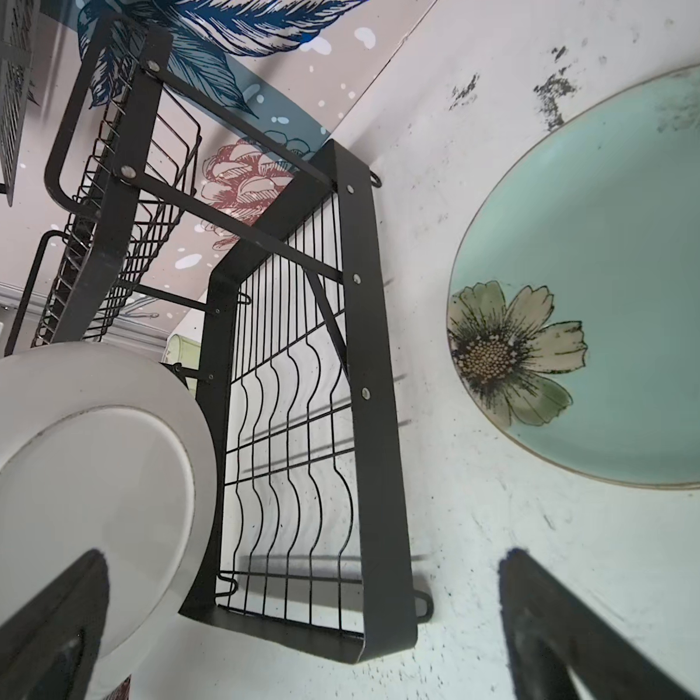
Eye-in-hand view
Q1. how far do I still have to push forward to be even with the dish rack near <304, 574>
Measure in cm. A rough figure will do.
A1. Around 17 cm forward.

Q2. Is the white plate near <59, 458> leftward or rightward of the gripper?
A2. Left, judging by the image.

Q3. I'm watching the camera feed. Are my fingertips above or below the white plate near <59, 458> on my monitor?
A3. In the camera image, the fingertips are below the white plate near <59, 458>.

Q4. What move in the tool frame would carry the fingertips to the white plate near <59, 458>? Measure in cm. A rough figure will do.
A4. Move the gripper 12 cm left, 5 cm down and 9 cm forward.

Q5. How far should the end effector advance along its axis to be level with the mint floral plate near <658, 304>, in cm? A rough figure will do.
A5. 13 cm from the fingertips.

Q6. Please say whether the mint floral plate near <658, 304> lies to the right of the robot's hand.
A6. Yep

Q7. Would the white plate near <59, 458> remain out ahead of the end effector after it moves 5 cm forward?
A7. Yep

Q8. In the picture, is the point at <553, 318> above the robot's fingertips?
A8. Yep.

